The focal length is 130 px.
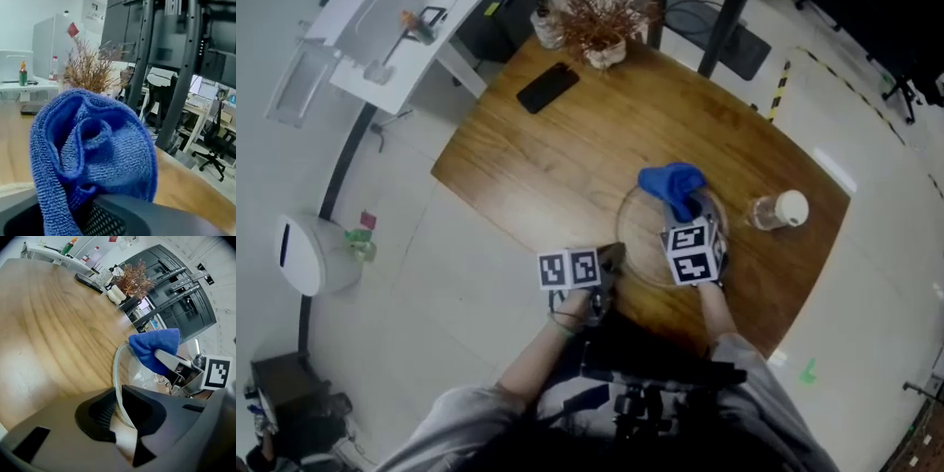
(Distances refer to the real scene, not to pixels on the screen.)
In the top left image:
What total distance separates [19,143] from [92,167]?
245 mm

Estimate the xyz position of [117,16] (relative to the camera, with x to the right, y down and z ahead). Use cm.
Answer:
(4.5, -71.9, 80.0)

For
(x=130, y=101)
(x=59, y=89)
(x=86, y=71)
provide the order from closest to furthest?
(x=86, y=71) → (x=59, y=89) → (x=130, y=101)

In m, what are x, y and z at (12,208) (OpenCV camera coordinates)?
(-0.054, 0.052, 0.043)

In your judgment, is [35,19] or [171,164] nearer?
[171,164]

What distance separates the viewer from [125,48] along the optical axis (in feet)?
2.535

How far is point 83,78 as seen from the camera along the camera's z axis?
38.9 cm

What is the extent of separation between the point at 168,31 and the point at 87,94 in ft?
2.189

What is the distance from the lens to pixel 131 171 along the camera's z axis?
3.56 inches

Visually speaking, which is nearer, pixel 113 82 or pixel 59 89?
pixel 113 82

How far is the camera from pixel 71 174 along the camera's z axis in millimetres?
70

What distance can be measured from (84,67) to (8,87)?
2.127 ft

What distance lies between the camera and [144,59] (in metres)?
0.578

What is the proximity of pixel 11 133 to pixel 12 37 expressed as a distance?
1.805 meters

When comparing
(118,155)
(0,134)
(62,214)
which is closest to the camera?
(62,214)

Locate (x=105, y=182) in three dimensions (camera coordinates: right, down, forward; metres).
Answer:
(-0.007, 0.045, 0.083)

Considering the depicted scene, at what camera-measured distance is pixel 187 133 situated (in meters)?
2.149

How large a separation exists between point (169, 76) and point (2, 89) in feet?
5.805

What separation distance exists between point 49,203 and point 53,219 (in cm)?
1.1

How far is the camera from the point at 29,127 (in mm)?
291

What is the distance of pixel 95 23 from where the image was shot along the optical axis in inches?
72.57

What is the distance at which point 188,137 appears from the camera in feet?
6.994

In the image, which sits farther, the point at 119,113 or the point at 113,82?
the point at 113,82
